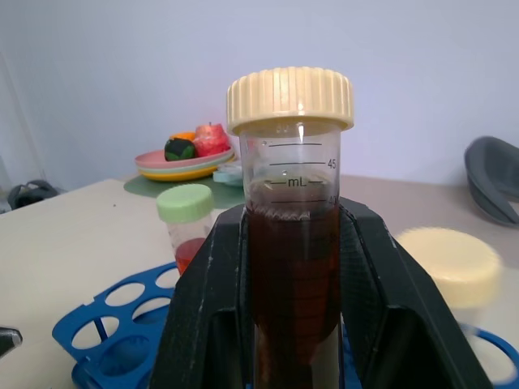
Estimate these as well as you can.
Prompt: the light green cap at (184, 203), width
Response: ~3.3 centimeters

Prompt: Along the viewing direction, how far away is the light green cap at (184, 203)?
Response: ~18.9 centimeters

